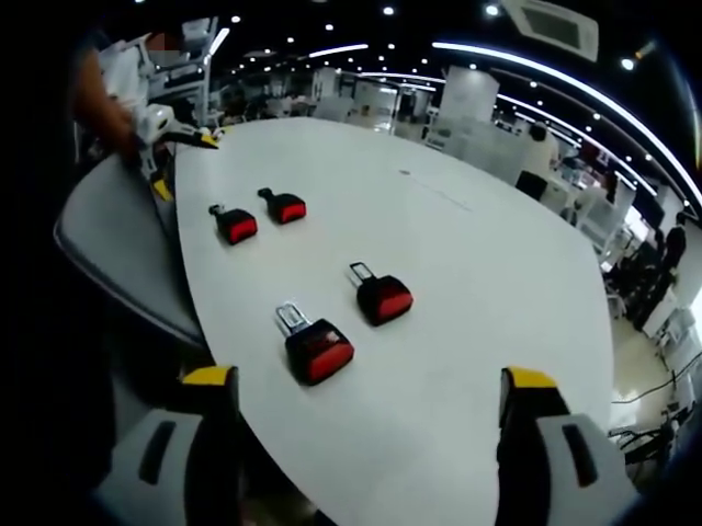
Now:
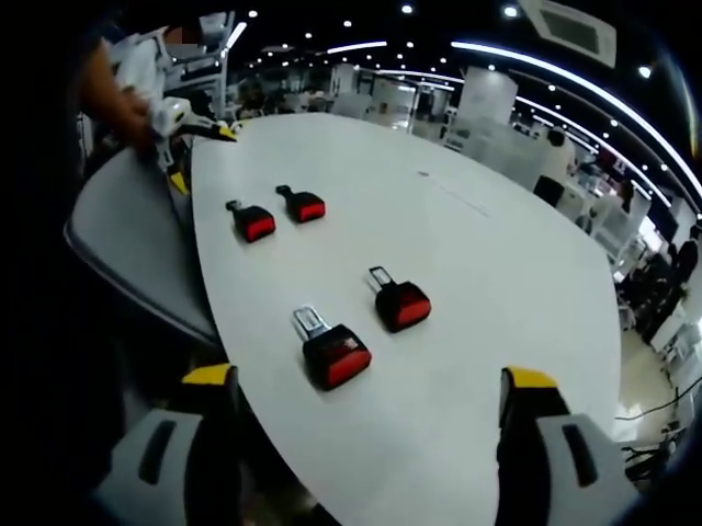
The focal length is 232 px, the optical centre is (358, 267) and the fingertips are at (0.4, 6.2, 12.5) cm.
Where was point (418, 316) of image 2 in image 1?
[400, 308]
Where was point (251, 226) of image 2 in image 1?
[234, 228]
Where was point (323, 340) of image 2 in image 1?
[305, 335]
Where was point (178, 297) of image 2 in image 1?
[164, 299]
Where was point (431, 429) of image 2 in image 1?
[420, 422]
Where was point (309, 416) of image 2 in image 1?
[295, 413]
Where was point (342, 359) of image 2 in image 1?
[324, 353]
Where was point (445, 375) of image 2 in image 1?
[431, 367]
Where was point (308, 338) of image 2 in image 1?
[291, 333]
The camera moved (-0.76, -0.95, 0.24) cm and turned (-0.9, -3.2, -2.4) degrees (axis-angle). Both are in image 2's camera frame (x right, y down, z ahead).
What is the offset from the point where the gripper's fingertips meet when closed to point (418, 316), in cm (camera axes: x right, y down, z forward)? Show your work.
In image 1: (400, 308)
Lens distortion: small
Without the rotation = (400, 308) rotated by (0.9, 3.2, 2.4) degrees = (412, 307)
Shift in y = 307 - 316 = -9 px, too small to triangulate
Depth by eye ≈ 24.2 cm
Right of the camera ≈ 6.5 cm
Down from the camera ≈ 5.2 cm
Offset = (right, down, depth) - fingertips = (6.5, 5.2, 24.2) - (0.4, 6.2, 12.5) = (6.1, -1.0, 11.7) cm
Between the fingers? no
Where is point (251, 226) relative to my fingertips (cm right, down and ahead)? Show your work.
In image 1: (234, 228)
Lens distortion: too large to triangulate
Depth by eye ≈ 30.3 cm
Right of the camera ≈ -15.2 cm
Down from the camera ≈ -6.0 cm
Offset = (right, down, depth) - fingertips = (-15.2, -6.0, 30.3) - (0.4, 6.2, 12.5) = (-15.6, -12.2, 17.8) cm
Between the fingers? no
